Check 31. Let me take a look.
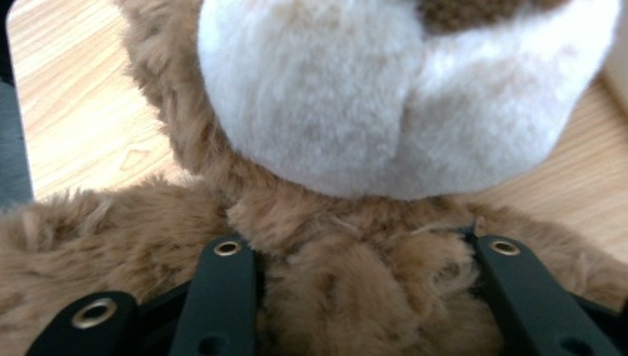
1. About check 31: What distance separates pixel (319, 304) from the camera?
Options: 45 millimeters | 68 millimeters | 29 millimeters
68 millimeters
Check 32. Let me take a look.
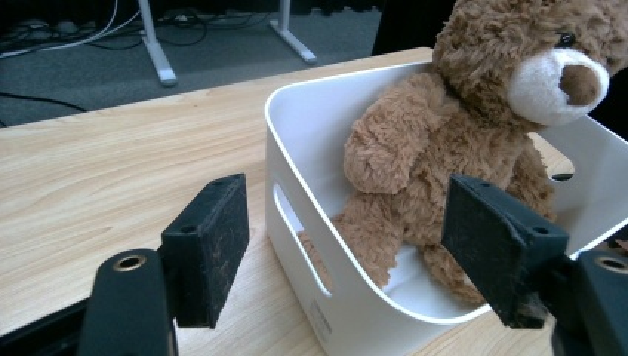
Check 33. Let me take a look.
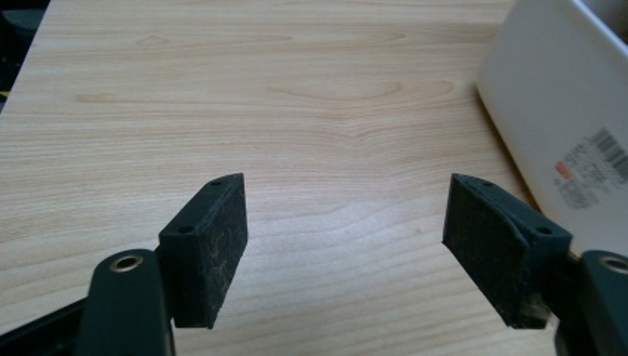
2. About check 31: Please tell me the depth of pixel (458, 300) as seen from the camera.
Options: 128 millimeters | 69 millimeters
69 millimeters
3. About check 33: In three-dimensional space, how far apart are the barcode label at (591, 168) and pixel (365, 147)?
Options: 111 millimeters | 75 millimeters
111 millimeters
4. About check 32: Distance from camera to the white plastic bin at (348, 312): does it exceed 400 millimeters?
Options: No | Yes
No
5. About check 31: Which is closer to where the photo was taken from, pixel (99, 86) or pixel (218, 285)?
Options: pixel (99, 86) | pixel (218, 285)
pixel (218, 285)
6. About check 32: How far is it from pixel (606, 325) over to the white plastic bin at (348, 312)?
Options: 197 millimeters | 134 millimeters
134 millimeters
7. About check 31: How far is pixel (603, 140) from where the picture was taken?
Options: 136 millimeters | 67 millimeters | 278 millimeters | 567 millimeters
136 millimeters
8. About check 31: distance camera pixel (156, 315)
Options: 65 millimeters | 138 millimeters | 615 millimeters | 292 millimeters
65 millimeters
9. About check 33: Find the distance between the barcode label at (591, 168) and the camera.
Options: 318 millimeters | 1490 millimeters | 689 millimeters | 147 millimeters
147 millimeters
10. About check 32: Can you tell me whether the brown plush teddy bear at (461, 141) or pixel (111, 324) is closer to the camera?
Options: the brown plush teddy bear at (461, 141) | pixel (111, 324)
pixel (111, 324)
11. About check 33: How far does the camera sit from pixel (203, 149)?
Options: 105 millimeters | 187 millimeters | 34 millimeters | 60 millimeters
187 millimeters
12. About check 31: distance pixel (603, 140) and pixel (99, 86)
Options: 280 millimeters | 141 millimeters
280 millimeters
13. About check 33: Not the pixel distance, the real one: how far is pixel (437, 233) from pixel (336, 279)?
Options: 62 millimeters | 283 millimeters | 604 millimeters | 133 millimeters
62 millimeters
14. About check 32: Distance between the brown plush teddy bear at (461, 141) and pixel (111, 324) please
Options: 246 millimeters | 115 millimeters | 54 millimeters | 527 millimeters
246 millimeters
